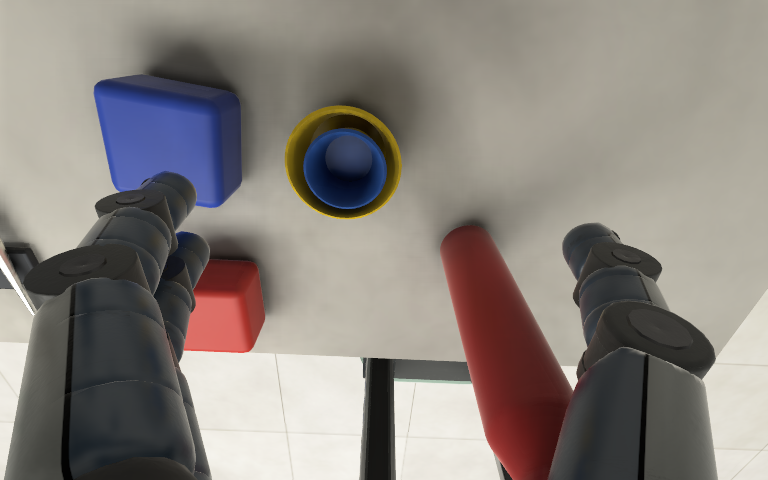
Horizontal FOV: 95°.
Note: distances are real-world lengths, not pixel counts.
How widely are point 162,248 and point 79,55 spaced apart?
0.468 feet

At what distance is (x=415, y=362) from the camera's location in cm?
111.1

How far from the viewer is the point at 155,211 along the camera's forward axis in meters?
0.095

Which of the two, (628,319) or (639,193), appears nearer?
(628,319)

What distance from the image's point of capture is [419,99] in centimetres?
17.1

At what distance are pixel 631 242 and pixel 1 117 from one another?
346 mm

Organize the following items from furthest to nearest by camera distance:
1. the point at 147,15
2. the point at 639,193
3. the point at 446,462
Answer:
1. the point at 446,462
2. the point at 639,193
3. the point at 147,15

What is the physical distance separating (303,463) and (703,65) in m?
2.204

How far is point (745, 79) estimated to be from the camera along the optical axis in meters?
0.166

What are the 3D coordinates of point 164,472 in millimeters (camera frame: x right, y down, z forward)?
(-25, 26, 39)

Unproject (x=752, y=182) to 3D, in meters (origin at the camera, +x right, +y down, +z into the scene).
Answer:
(0.200, -0.031, 0.191)

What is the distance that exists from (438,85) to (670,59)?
10.6 centimetres

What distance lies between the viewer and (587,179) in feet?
0.627

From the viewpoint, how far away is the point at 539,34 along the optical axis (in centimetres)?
15.7

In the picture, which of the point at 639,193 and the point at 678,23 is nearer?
the point at 678,23

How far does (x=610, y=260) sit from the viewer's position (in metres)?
0.102

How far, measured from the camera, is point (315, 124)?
6.34 inches

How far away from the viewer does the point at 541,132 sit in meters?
0.179

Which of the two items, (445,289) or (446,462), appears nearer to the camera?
(445,289)

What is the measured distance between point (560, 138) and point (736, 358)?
6.408 feet

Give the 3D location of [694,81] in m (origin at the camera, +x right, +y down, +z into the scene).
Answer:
(0.147, -0.075, 0.167)

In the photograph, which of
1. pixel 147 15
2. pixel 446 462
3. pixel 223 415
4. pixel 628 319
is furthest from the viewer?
pixel 446 462

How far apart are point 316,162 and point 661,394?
0.140 m
